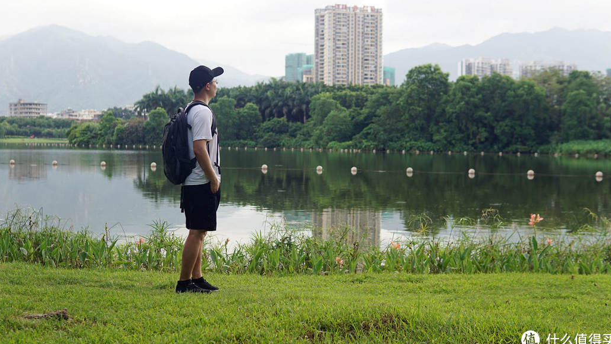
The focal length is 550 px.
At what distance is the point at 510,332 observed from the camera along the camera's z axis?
3759 mm

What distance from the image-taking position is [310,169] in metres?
33.6

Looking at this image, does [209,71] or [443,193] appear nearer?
[209,71]

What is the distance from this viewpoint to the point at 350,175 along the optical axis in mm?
29207

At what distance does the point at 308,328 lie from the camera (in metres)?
3.82

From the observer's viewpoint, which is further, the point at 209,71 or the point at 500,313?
the point at 209,71

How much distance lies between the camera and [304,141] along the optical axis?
79.3m

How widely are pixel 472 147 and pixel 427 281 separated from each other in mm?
61877

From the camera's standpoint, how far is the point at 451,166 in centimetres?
3749

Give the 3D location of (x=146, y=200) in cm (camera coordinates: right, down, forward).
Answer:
(-515, 91, 1784)

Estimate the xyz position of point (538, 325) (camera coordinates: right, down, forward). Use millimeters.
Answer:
(1644, 1084, 3916)

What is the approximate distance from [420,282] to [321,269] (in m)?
1.48

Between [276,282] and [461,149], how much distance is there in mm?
61611

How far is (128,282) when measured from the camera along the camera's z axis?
17.3 ft

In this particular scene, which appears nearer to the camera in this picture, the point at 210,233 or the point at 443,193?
the point at 210,233

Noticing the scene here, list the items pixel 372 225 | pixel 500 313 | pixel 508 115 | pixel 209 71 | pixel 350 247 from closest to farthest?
pixel 500 313
pixel 209 71
pixel 350 247
pixel 372 225
pixel 508 115

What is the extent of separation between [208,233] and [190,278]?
6496 mm

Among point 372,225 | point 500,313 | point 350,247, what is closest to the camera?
point 500,313

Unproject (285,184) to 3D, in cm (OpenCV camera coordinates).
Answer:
(-88, 53, 2404)

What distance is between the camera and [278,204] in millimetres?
17535

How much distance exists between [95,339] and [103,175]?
25.2m

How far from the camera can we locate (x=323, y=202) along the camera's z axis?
712 inches

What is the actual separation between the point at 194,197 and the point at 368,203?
1353cm
